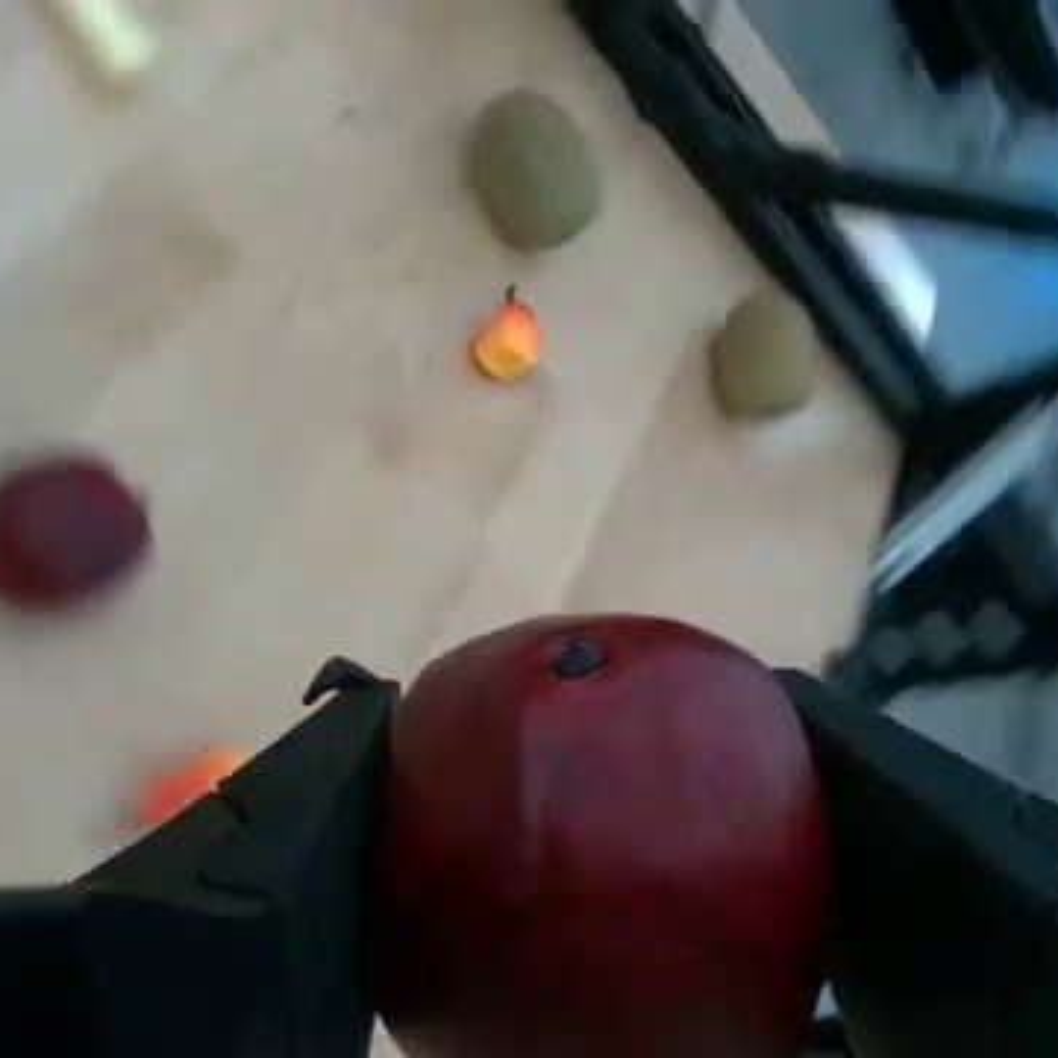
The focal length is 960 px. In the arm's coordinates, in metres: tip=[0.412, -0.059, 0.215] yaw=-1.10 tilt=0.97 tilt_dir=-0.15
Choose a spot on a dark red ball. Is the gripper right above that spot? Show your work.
Dark red ball: at (601, 818)
Where the gripper would land: (34, 830)
Error right in the image ~ -0.020 m, after correcting for the viewing angle (in raw pixels, the point is right of the landing spot)
Error up in the image ~ -0.016 m
Image right, in the arm's axes = (cos(yaw), sin(yaw)) = (cos(-1.10), sin(-1.10)) = (0.454, -0.891)
Image up, in the arm's axes = (-sin(yaw), cos(yaw)) = (0.891, 0.454)
Move = error right * image right + error up * image up = -0.020 * (0.454, -0.891) + (-0.016) * (0.891, 0.454) = (-0.023, 0.011) m
New position = tip + move = (0.412, -0.059) + (-0.023, 0.011) = (0.389, -0.048) m
Length of the move = sqrt((-0.023)**2 + 0.011**2) = 0.025 m
Lined up (within 0.02 m)? 0.025 >= 0.02, so no
